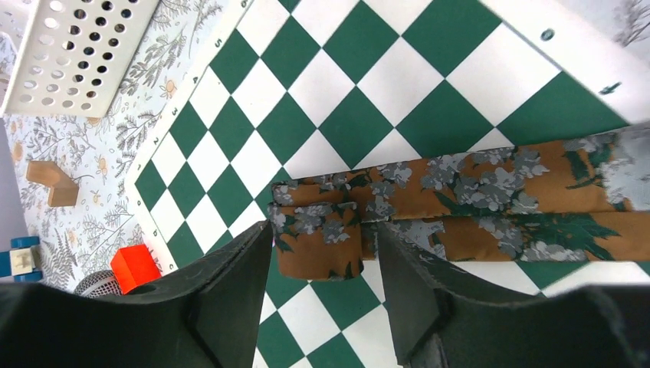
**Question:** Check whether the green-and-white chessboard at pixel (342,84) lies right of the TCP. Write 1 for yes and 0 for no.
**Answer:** 1

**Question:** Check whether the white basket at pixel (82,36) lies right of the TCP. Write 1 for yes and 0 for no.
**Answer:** 0

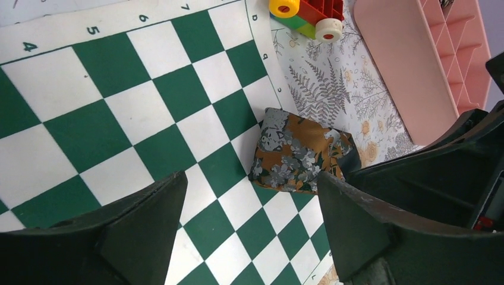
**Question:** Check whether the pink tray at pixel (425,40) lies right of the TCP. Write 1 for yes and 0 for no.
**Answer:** 1

